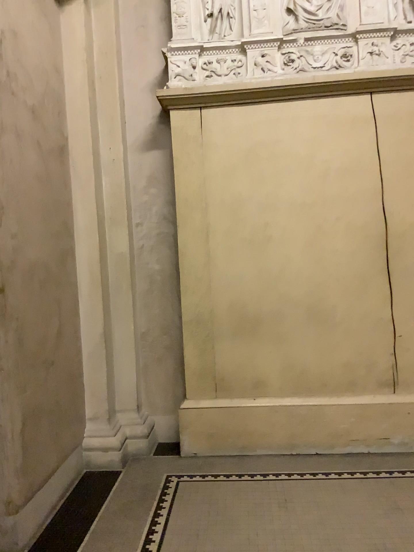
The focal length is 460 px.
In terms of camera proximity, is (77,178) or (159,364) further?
(159,364)

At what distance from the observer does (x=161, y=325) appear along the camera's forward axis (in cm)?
365

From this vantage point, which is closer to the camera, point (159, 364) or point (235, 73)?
point (235, 73)

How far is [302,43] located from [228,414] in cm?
274

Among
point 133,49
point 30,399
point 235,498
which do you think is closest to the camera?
point 30,399

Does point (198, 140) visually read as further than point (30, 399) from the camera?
Yes

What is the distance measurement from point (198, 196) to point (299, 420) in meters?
1.78

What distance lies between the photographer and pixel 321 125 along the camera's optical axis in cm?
328

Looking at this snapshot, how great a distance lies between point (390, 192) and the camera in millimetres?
3242

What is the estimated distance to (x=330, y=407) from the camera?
3.29 meters

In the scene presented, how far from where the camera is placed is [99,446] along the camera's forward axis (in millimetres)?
3246

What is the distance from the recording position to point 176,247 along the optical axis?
3389 mm

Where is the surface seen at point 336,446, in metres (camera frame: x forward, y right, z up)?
(3.27, 0.93, -1.25)

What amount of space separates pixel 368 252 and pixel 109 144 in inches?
81.1

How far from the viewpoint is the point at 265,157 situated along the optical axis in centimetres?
332

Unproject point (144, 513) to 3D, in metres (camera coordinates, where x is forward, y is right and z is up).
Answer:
(2.60, -0.35, -1.38)

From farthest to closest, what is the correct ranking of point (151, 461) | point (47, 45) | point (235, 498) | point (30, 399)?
point (151, 461), point (47, 45), point (235, 498), point (30, 399)

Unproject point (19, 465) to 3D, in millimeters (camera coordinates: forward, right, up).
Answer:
(2379, -967, -1014)

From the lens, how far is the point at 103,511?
2639mm

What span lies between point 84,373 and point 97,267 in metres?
0.77

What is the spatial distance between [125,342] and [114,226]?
2.94 ft

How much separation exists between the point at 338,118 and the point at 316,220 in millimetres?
733

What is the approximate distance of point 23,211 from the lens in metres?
2.51
